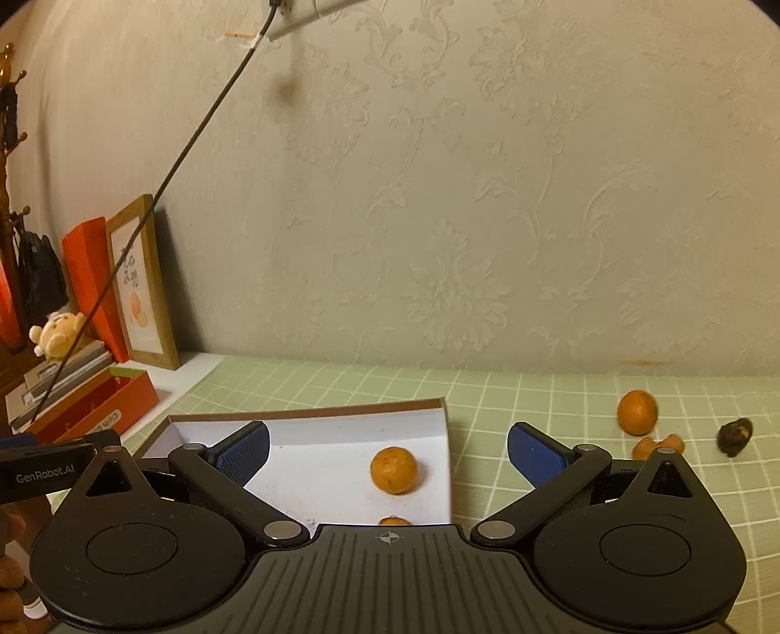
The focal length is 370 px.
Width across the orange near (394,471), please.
4.1 cm
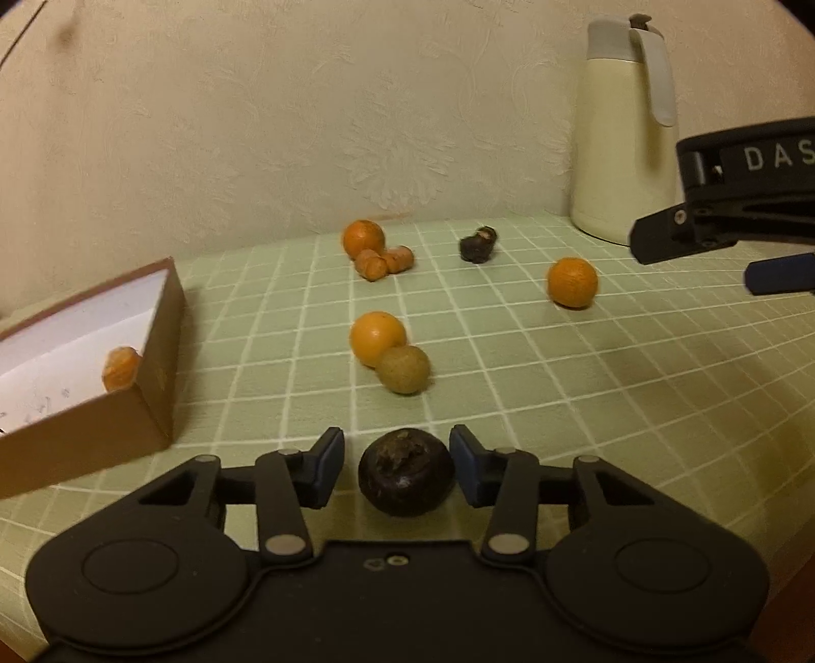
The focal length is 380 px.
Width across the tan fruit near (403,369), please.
2.9 cm
